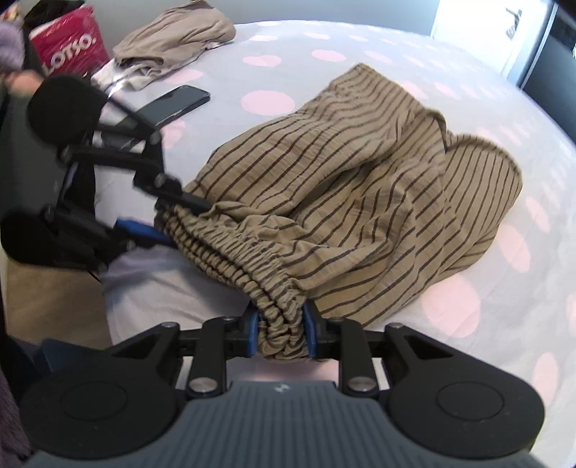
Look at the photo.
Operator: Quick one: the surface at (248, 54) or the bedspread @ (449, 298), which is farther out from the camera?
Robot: The surface at (248, 54).
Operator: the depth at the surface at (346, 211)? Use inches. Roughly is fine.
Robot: 8 in.
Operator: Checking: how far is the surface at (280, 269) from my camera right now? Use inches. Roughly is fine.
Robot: 5 in.
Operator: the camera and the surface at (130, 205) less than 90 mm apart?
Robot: No.
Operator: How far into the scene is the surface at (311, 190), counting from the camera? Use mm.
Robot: 196 mm.
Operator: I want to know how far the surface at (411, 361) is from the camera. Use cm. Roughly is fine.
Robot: 6 cm.
